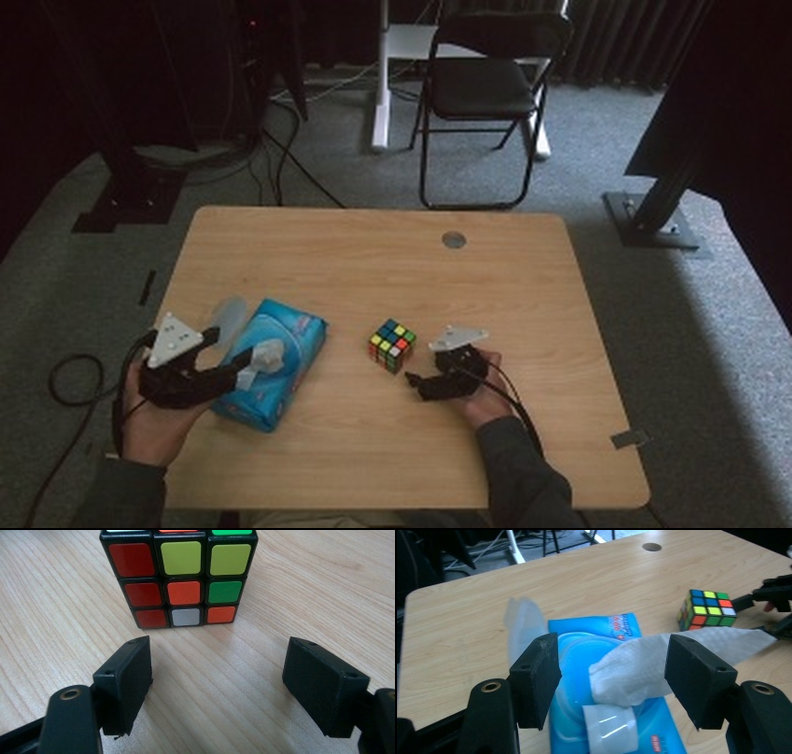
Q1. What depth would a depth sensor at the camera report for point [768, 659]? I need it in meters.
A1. The camera is separated from point [768, 659] by 0.290 m.

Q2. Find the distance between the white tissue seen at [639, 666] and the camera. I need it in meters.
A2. Seen from the camera, the white tissue seen at [639, 666] lies at a depth of 0.156 m.

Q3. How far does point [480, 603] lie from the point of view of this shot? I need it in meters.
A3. Point [480, 603] appears at a camera distance of 0.379 m.

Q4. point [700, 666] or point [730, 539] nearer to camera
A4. Comparing how far point [700, 666] and point [730, 539] are from the camera, the nearer is point [700, 666].

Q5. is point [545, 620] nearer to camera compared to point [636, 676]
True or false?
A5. False.

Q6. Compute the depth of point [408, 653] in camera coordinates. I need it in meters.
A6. Relative to the camera, point [408, 653] sits at a depth of 0.301 m.

